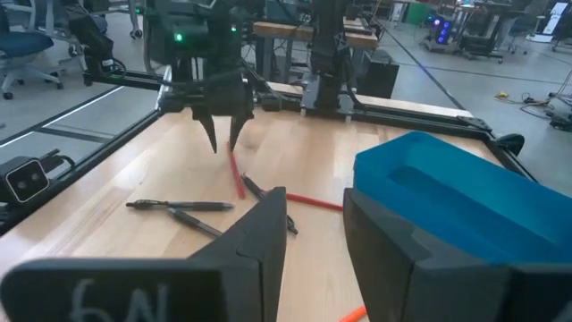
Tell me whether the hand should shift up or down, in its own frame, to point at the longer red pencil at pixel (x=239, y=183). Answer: Down.
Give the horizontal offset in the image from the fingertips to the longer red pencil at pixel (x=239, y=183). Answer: 8.3 cm left.
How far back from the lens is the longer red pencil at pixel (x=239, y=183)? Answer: Roughly 45.1 cm.
